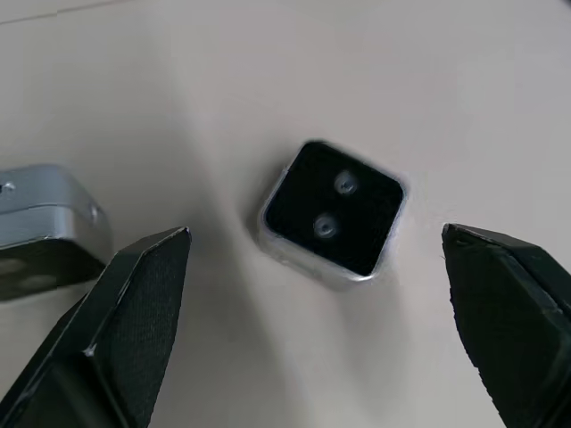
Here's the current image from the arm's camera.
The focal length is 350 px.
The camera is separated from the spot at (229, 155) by 6 inches.
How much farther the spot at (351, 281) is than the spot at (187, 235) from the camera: 1 inch.
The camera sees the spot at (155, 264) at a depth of 3 inches.
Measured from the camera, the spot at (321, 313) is 5 inches away.
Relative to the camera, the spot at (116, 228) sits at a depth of 5 inches.
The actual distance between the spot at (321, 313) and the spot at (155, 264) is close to 3 inches.
